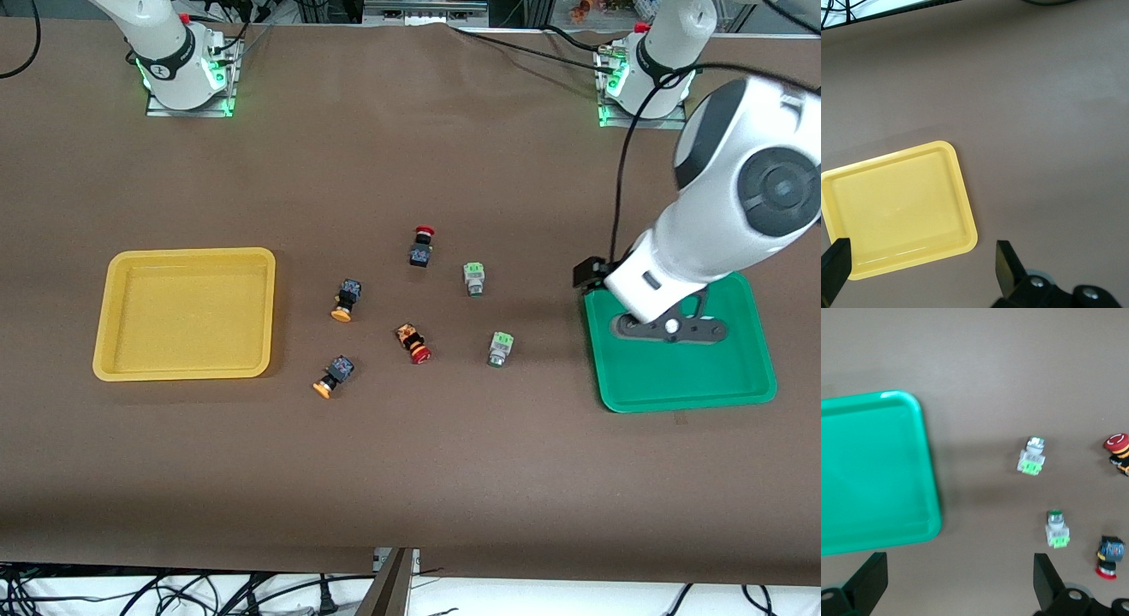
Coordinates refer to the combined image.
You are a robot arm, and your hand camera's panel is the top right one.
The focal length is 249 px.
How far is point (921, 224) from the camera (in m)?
0.596
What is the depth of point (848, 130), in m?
0.594
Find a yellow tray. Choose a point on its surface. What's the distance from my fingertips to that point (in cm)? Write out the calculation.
Where the fingertips would meet: at (926, 245), depth: about 16.4 cm
Yellow tray: at (963, 192), depth: about 56.5 cm
Ahead = object depth - fingertip depth = 56.5 - 16.4 = 40.1 cm
Right of the fingertips: about 5.7 cm
Down from the fingertips: about 2.6 cm
Distance = sqrt(ahead^2 + right^2 + down^2) = sqrt(40.1^2 + 5.7^2 + 2.6^2) = 40.6 cm
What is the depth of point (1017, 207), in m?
0.590
